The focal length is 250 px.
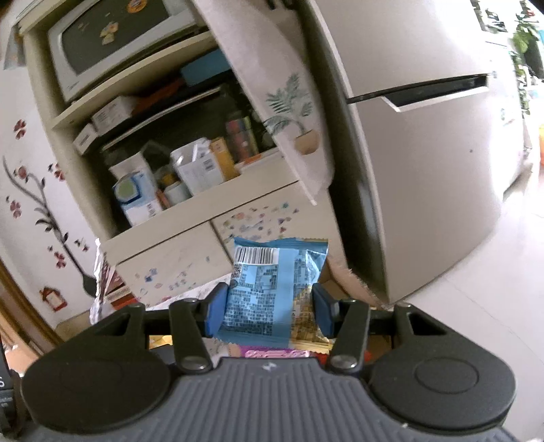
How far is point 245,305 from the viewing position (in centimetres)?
12.9

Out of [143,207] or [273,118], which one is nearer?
[273,118]

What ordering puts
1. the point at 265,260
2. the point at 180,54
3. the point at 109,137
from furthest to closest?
the point at 109,137, the point at 180,54, the point at 265,260

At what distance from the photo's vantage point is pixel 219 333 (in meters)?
0.122

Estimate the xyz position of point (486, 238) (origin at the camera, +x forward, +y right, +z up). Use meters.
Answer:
(0.667, 0.791, -0.037)

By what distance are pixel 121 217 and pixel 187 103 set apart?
31.7cm

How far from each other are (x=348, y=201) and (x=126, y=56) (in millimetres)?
660

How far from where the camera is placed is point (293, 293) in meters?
0.132

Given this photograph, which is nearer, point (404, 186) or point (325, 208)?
point (404, 186)

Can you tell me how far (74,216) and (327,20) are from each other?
115.7 centimetres

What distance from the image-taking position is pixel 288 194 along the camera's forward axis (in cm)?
54.9

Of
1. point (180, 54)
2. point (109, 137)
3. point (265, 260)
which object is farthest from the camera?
point (109, 137)

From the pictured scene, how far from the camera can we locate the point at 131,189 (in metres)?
0.486

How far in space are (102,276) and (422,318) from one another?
1.105m

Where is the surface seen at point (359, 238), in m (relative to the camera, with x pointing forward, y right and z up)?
(0.704, 0.262, -0.029)

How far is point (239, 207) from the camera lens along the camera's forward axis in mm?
536

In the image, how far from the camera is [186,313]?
8.2cm

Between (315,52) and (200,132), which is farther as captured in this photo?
(200,132)

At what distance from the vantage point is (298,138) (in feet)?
1.590

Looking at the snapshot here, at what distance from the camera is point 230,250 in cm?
56.6

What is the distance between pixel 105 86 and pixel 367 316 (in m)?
0.576

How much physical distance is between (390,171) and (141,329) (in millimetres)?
518

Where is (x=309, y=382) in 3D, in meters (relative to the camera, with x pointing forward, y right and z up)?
(0.050, 0.009, -0.035)
